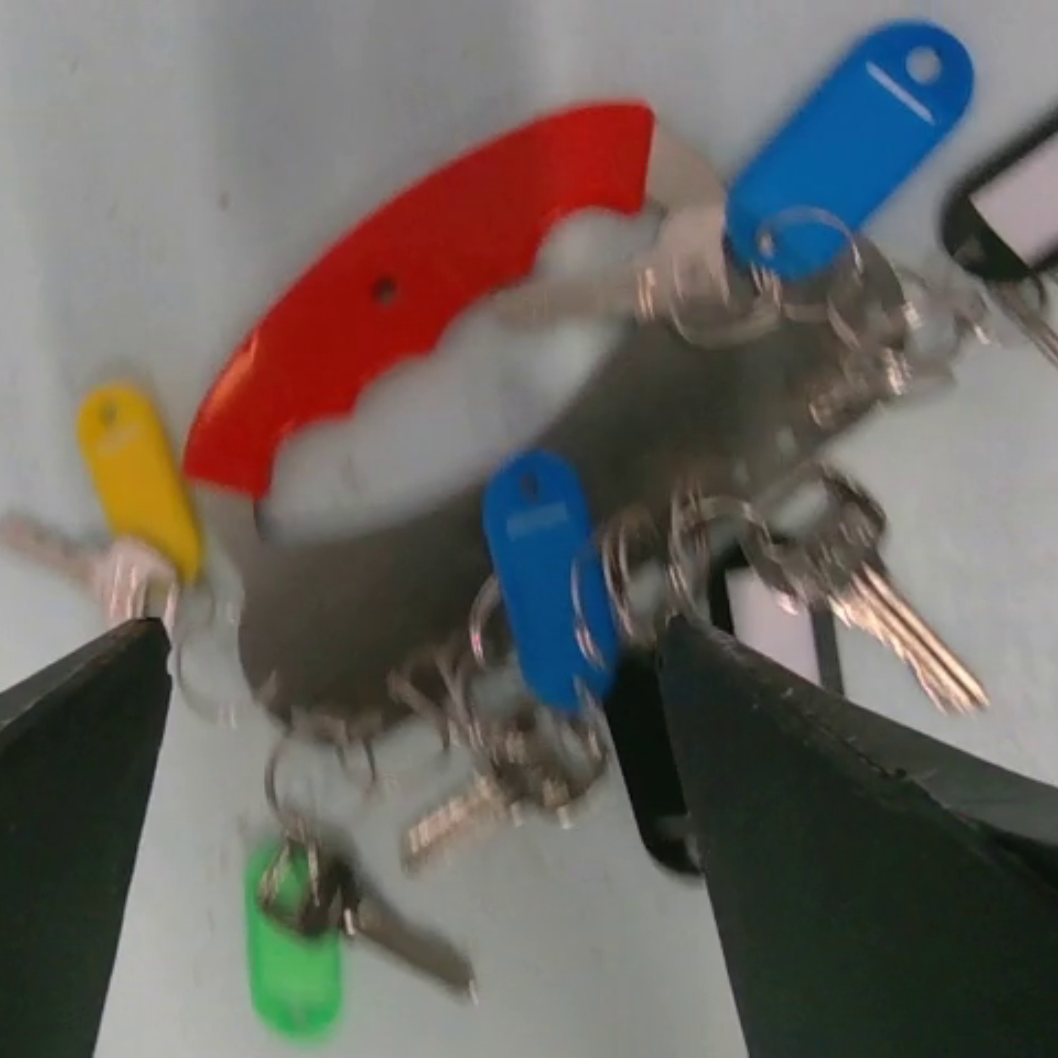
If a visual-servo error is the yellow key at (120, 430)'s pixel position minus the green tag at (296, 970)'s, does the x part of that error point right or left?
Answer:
Left
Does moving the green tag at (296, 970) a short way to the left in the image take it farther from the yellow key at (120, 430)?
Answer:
No
